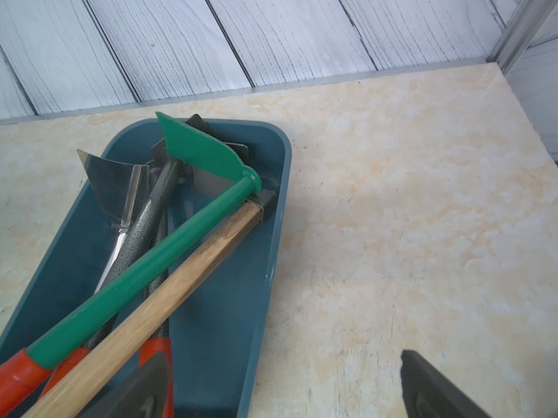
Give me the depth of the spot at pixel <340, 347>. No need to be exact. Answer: around 0.24 m
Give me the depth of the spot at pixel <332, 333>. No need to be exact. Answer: around 0.25 m
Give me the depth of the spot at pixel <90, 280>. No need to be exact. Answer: around 0.27 m
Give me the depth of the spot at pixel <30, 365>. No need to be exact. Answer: around 0.16 m
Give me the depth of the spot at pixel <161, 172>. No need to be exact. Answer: around 0.30 m
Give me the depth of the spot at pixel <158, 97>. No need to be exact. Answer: around 0.50 m
